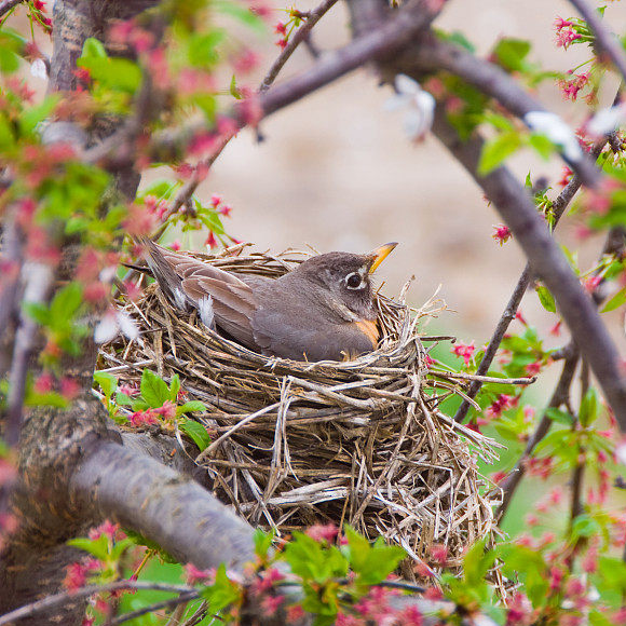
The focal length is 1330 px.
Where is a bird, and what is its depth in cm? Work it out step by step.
Position in the image: (280, 303)
Opposite edges: (157, 282), (377, 316)
Span in pixels = sqrt((377 - 157)^2 + (316 - 282)^2) = 223 px
Physical span: about 15.0 cm
Distance = focal length * physical span / span in pixels = 1330 * 15.0 / 223 = 89.5 cm
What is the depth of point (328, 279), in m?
0.963
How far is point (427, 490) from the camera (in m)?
0.789
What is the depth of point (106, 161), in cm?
49.0
